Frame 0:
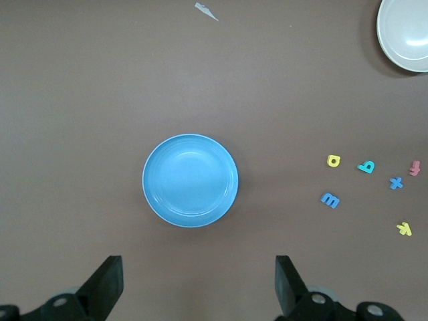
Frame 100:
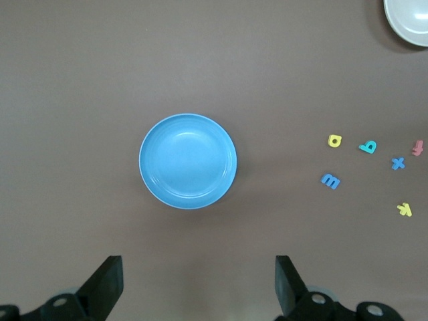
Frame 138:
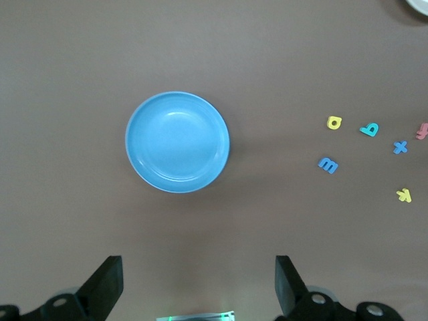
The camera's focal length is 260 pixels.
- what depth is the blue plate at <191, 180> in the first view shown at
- Approximately 55.4 centimetres
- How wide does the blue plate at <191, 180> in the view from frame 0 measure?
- Approximately 19.8 centimetres
